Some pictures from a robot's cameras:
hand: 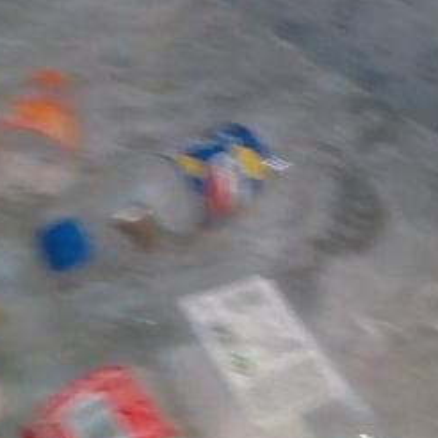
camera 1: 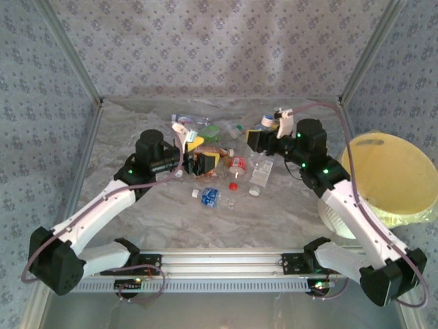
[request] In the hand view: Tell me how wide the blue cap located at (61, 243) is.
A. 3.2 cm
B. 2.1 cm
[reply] A.
